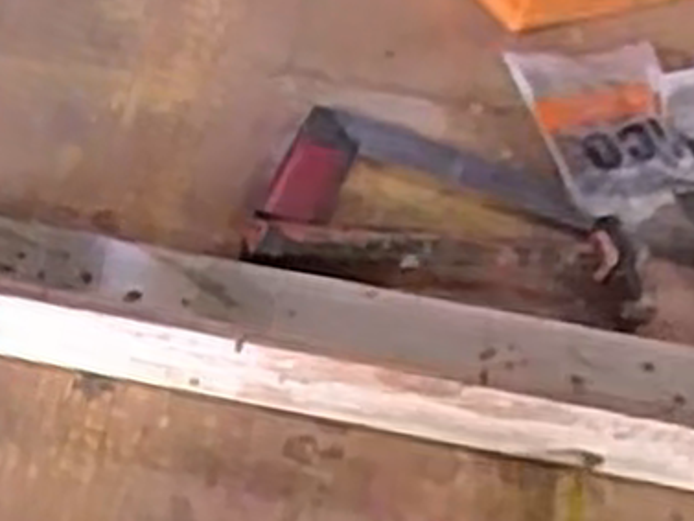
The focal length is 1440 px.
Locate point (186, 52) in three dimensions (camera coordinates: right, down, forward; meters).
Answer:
(-0.116, -0.151, 1.036)

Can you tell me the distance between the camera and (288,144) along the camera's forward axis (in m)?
0.999

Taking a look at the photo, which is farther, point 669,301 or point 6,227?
point 669,301

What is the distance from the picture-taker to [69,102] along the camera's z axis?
0.980 metres

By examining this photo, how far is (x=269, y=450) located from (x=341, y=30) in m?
0.423

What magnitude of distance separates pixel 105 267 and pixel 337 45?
1.106 ft

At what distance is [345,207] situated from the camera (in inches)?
37.48

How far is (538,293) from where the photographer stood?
2.987ft

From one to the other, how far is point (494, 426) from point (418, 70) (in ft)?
1.179

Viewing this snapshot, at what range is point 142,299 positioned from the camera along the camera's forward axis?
81.1cm

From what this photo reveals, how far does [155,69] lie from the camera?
1.015 m

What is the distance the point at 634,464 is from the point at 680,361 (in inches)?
3.44

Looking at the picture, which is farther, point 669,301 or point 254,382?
point 669,301

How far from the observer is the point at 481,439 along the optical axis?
81.0 centimetres

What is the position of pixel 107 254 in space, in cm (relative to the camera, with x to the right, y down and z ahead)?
(-14.1, -0.3, 84.1)

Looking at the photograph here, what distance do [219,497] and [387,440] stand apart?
0.353 feet

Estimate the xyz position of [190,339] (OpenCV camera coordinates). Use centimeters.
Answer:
(-8.5, 4.3, 77.8)

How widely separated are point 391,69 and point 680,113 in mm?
203

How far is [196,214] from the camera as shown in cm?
90.6

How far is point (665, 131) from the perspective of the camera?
3.344 feet
